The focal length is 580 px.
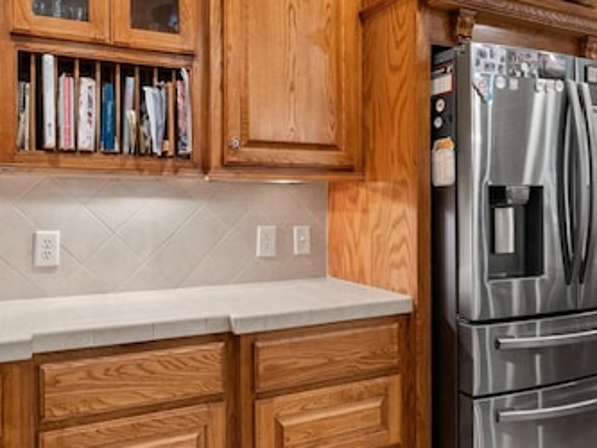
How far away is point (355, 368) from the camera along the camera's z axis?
1.94 m

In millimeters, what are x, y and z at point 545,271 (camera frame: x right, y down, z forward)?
(864, 165, 1976)

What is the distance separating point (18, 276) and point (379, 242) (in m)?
1.27

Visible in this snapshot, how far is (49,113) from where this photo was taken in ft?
6.11

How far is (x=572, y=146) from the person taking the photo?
78.9 inches

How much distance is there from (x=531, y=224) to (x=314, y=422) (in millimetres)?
998

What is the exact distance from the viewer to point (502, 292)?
6.29 ft

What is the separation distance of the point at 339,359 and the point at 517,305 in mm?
629

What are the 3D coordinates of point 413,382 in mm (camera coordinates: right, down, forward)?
(405, 552, 2024)

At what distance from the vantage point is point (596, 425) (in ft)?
6.86

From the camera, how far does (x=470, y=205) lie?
189 cm

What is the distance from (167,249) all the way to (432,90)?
1.16 m

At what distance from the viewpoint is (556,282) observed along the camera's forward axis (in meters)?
1.99

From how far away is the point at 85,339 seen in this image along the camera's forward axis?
1626mm

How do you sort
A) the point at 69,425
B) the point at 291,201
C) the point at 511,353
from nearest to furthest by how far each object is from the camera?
the point at 69,425
the point at 511,353
the point at 291,201

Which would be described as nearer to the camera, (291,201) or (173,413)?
(173,413)

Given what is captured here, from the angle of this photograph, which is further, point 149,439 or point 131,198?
point 131,198

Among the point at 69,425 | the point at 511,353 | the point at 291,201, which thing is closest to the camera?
the point at 69,425

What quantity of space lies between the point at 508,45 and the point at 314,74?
2.41ft

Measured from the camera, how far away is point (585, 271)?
2.05 meters

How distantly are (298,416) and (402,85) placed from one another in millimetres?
1165

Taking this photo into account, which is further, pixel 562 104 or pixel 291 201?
pixel 291 201

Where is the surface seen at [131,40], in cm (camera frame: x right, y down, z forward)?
(-54, -60, 193)
